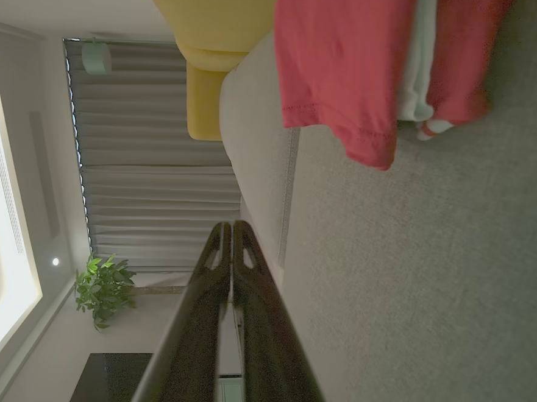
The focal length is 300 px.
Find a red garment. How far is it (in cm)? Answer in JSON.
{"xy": [346, 2], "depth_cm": 15.4}
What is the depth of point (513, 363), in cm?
11.0
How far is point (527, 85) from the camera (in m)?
0.106
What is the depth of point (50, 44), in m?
3.183
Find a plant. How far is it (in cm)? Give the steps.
Position in the image: (105, 284)
Edges: (105, 261), (105, 327)
Size in the image = 327 - 261 = 66 px
Actual size ~ 73.9 cm
Distance = focal length * actual size / size in the image = 300 * 73.9 / 66 = 335.9 cm
